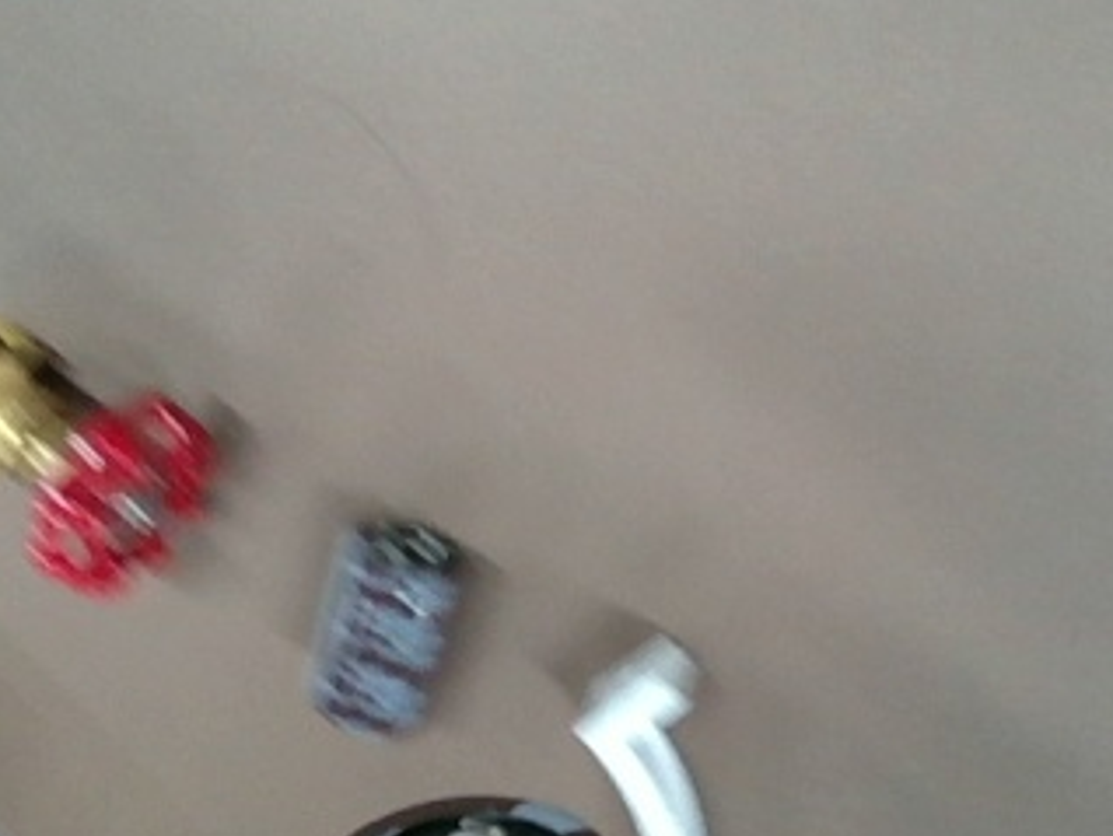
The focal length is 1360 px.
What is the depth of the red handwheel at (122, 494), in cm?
30.9
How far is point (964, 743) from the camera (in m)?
0.340
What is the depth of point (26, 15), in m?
0.313
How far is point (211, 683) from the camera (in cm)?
36.7
